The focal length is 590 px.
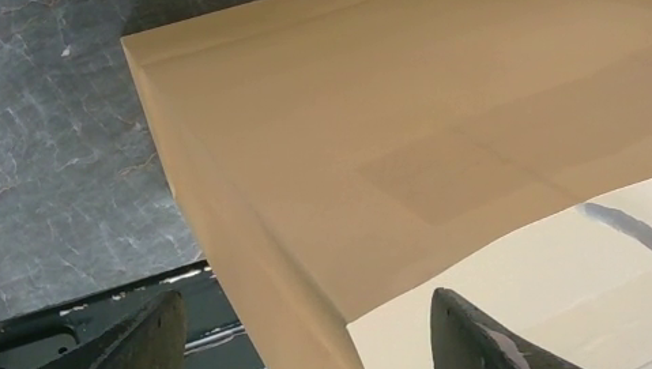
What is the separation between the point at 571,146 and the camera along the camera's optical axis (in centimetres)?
17.3

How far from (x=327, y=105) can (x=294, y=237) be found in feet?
0.26

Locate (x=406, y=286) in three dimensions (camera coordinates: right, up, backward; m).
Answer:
(0.018, -0.023, -0.132)

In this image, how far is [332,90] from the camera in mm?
229

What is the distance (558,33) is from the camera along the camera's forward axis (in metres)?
0.25

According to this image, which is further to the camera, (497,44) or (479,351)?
(497,44)

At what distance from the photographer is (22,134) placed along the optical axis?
334 mm

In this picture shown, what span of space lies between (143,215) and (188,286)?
69 mm

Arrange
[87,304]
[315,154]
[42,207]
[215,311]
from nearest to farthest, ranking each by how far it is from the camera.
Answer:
[315,154] → [42,207] → [87,304] → [215,311]

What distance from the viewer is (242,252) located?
20.4 centimetres

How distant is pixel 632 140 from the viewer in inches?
6.70

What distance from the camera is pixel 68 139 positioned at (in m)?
0.35

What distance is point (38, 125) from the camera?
337 mm

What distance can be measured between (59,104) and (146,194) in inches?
3.08

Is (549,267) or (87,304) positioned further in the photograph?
(87,304)

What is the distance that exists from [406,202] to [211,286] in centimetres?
30.5

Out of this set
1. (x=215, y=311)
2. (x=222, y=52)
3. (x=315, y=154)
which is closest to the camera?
(x=315, y=154)

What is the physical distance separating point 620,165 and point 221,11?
25.7 centimetres

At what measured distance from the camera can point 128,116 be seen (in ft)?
1.18

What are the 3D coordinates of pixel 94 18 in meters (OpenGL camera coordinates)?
(-0.128, 0.091, -0.329)

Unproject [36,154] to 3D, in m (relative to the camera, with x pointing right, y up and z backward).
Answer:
(-0.170, 0.017, -0.342)

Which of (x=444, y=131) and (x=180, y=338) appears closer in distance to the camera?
(x=180, y=338)

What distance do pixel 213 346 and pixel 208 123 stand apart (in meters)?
0.28
